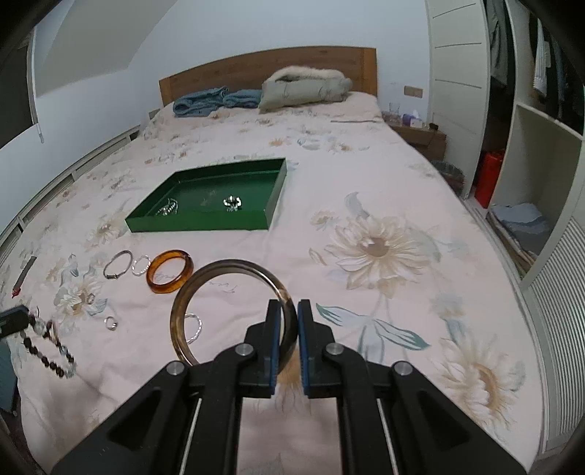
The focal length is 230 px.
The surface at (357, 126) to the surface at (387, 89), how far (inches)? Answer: 38
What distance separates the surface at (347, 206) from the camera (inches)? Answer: 14
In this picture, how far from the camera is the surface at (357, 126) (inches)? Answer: 33
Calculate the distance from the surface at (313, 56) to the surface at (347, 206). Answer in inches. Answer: 62
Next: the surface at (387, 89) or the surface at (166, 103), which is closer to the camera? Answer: surface at (387, 89)
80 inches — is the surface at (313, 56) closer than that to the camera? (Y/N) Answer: Y.
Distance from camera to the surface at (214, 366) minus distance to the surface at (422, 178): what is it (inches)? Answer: -14
